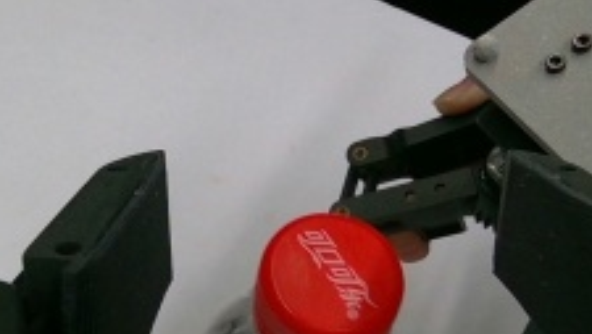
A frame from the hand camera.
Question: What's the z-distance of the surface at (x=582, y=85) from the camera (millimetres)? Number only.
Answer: 138

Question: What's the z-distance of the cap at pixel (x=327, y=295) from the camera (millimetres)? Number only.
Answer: 127

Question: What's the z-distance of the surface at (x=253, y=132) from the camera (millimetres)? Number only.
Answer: 386

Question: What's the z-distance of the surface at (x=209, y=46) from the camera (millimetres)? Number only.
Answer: 426

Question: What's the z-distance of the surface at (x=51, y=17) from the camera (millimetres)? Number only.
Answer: 415

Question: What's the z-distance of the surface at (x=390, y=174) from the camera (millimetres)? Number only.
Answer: 203

